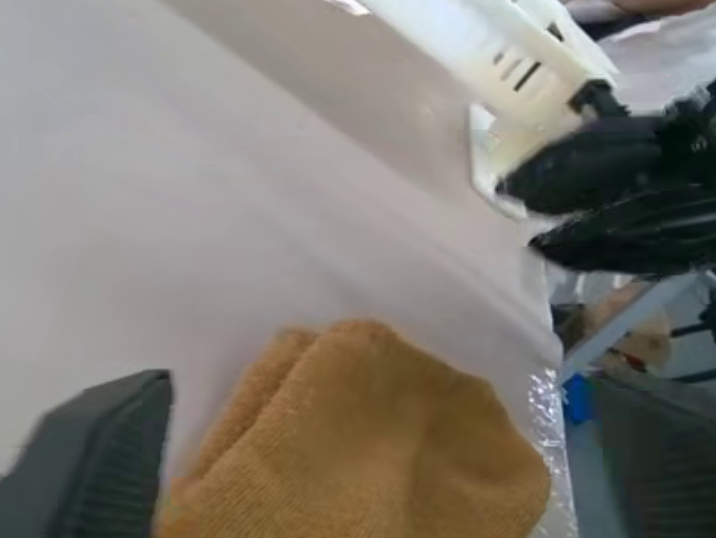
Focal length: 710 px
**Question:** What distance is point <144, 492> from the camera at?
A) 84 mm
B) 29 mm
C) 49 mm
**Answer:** A

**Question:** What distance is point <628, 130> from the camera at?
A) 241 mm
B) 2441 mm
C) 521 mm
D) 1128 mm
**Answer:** A

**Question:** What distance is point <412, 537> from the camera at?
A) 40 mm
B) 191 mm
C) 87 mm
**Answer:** B

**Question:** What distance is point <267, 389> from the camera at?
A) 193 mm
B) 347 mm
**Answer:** A

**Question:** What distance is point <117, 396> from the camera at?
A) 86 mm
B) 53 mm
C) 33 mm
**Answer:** A

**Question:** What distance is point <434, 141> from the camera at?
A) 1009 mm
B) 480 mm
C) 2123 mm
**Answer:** B

